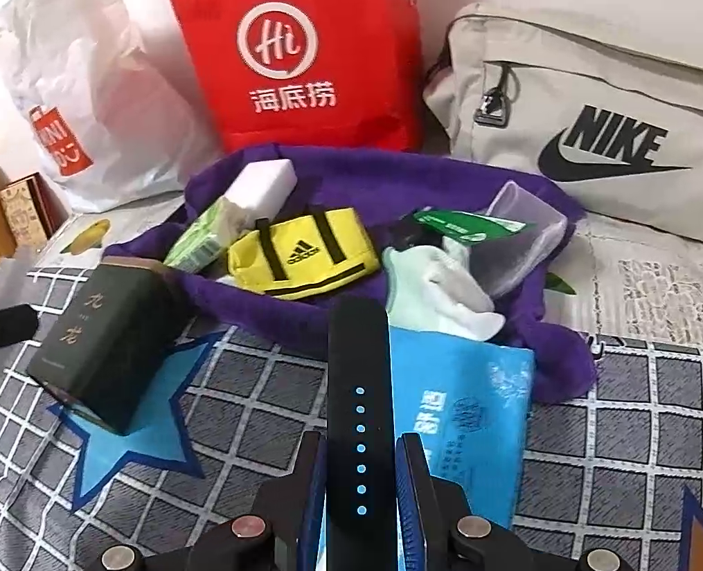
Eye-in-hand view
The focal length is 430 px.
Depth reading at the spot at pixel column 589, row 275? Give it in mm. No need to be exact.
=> Approximately 301 mm.
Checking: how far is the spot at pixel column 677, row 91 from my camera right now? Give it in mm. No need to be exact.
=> Approximately 270 mm.
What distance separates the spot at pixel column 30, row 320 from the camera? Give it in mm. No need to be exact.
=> Approximately 173 mm.
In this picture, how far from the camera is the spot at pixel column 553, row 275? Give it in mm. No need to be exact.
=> Approximately 306 mm.
